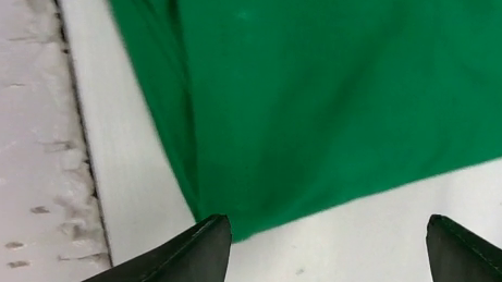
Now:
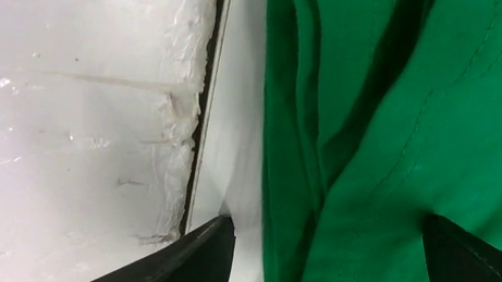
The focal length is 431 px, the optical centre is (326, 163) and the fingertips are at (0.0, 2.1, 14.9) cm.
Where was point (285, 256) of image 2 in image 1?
[183, 150]
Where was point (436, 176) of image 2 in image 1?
[272, 24]
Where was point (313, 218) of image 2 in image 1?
[188, 97]
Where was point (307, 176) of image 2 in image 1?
[168, 56]
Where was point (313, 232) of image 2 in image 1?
[191, 109]
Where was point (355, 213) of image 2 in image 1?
[218, 84]
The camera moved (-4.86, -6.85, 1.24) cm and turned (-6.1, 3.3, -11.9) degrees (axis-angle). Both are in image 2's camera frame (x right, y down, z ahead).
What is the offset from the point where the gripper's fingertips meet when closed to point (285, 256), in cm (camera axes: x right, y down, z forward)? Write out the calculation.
In image 1: (183, 150)
Lens distortion: small
With the camera's turn undone = (183, 150) rotated by (6.1, -3.3, 11.9) degrees = (164, 70)
Parallax in y = 70 - 256 = -186 px
Pixels from centre = 70 - 163 = -93 px
Depth = (focal length × move down - pixels from centre × move ahead) / parallax = (431 × (-6.85) - (-93) × 1.24) / (-186) = (-2952.35 - (-115.32)) / (-186) = -2837.03 / (-186) = 15.3 cm
Right of the camera = (x - centre x) × depth / focal length = (285 - 326) × 15.3 / 431 = -1.5 cm
Down from the camera = (y - centre y) × depth / focal length = (256 - 163) × 15.3 / 431 = 3.3 cm
From the fingertips = (right, down, depth) - fingertips = (-1.5, 3.3, 15.3) - (0.0, 2.1, 14.9) = (-1.5, 1.2, 0.4) cm
Between the fingers? maybe
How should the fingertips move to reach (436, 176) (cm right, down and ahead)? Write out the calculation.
In image 1: (272, 24)
Lens distortion: small
With the camera's turn undone = (272, 24) rotated by (6.1, -3.3, 11.9) degrees = (280, -41)
Parallax in y = -41 - 176 = -217 px
Pixels from centre = -41 - 163 = -204 px
Depth = (focal length × move down - pixels from centre × move ahead) / parallax = (431 × (-6.85) - (-204) × 1.24) / (-217) = (-2952.35 - (-252.96)) / (-217) = -2699.39 / (-217) = 12.4 cm
Right of the camera = (x - centre x) × depth / focal length = (436 - 326) × 12.4 / 431 = 3.2 cm
Down from the camera = (y - centre y) × depth / focal length = (176 - 163) × 12.4 / 431 = 0.4 cm
From the fingertips = (right, down, depth) - fingertips = (3.2, 0.4, 12.4) - (0.0, 2.1, 14.9) = (3.2, -1.7, -2.5) cm
Between the fingers? no
